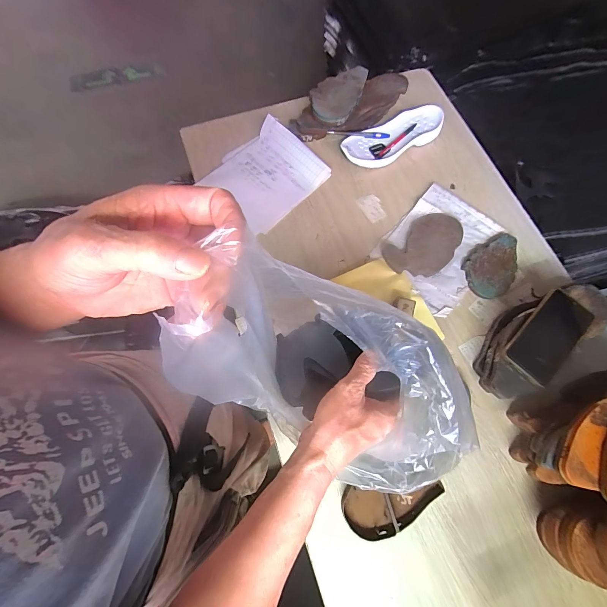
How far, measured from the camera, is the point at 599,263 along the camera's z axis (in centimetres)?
80.4

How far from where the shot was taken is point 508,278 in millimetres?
616

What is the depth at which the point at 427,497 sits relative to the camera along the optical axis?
1.632ft

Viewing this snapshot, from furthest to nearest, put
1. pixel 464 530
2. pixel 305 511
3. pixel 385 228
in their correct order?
pixel 385 228 > pixel 464 530 > pixel 305 511

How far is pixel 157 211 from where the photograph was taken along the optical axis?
6.98 inches

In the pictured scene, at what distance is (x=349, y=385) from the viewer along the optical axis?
0.301 meters

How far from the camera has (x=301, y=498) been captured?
0.256m

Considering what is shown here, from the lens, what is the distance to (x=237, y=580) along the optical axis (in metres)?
0.238

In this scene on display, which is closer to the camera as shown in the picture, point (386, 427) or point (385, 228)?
point (386, 427)

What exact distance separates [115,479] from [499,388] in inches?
20.29

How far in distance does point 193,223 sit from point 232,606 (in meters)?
0.281

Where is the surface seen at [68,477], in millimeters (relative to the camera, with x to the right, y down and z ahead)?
(-154, 114, 199)

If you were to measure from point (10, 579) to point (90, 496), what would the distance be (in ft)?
0.202

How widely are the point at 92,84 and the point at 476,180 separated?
90.79 inches

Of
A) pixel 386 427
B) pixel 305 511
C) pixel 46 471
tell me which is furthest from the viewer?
pixel 386 427

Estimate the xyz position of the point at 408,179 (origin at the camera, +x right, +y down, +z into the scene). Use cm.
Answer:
(24.6, -29.2, 71.8)

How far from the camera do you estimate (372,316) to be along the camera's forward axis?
24.4cm

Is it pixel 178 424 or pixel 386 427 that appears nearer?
pixel 386 427

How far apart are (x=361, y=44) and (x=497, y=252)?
0.991 m

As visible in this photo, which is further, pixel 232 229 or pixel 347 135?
pixel 347 135

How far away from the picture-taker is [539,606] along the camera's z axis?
18.54 inches

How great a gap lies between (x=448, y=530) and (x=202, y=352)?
21.30 inches

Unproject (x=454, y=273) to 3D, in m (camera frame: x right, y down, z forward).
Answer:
(0.315, -0.062, 0.638)
